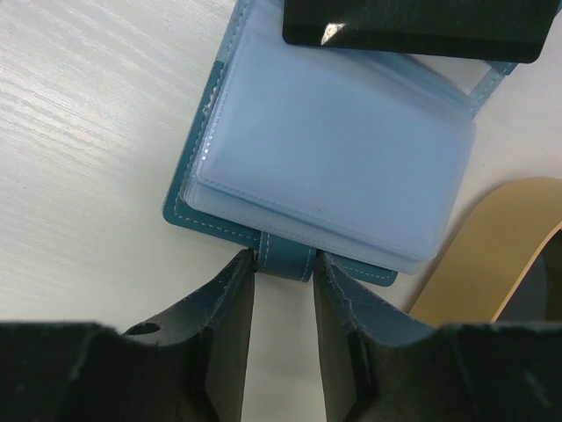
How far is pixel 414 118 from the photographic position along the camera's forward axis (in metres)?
0.136

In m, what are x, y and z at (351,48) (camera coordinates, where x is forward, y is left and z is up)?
(0.129, -0.024, 0.055)

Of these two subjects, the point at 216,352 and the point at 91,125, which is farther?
the point at 91,125

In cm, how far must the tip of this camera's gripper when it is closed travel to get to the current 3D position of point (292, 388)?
7.3

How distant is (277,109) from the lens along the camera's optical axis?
0.122 m

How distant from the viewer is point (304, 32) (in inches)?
4.68

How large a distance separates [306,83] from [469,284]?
4.01 inches

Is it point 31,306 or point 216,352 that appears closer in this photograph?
point 216,352

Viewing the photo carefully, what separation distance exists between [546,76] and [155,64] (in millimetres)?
161

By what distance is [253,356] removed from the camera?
16.8 cm

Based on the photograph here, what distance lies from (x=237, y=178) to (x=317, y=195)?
28 mm

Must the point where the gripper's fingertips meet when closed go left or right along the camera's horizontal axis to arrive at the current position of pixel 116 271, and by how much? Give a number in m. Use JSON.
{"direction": "left", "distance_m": 0.062}

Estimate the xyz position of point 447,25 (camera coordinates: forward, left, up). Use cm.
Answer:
(11.8, -5.2, 5.8)

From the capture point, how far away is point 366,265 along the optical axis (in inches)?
5.89

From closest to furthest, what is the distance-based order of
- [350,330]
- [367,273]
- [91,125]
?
[350,330] → [91,125] → [367,273]

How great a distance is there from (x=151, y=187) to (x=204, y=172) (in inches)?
1.05

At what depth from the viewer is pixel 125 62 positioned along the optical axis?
0.122 meters

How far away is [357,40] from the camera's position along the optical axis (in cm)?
12.1

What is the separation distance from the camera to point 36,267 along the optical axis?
134mm

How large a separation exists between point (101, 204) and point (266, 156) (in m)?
0.061

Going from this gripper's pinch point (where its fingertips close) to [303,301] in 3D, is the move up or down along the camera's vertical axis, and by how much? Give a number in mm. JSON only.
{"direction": "down", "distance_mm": 22}

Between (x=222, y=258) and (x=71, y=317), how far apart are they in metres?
0.060

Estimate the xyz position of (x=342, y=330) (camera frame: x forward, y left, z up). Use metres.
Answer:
(0.074, -0.012, -0.023)

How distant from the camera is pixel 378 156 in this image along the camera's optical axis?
0.134 meters

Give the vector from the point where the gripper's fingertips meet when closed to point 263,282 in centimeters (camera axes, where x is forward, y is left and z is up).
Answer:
(0.8, 0.8, -1.2)

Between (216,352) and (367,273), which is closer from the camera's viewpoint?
(216,352)

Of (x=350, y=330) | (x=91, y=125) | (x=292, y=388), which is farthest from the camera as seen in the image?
(x=292, y=388)
